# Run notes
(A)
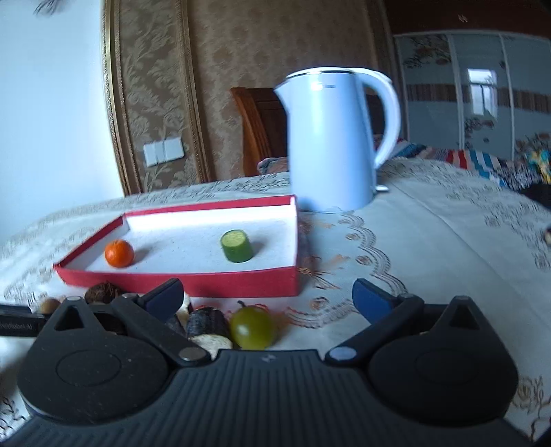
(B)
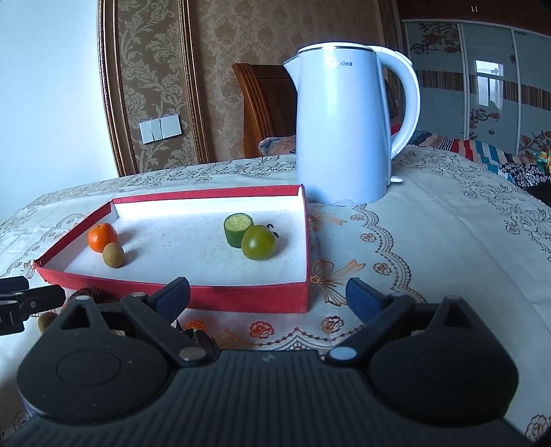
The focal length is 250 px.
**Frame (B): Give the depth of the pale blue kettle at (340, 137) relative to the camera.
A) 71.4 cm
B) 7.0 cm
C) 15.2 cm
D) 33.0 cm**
D

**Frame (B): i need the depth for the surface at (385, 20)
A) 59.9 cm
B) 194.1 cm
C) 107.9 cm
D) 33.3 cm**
B

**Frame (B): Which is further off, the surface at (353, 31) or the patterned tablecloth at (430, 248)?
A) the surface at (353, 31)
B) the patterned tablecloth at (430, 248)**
A

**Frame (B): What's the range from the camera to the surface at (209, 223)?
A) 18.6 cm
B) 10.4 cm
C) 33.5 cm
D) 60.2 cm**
C

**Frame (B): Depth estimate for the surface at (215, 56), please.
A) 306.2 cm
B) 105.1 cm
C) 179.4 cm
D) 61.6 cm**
B

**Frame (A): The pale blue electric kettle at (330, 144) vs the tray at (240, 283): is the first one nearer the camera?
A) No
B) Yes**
A

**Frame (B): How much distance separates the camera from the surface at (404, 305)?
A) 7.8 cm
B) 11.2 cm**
A

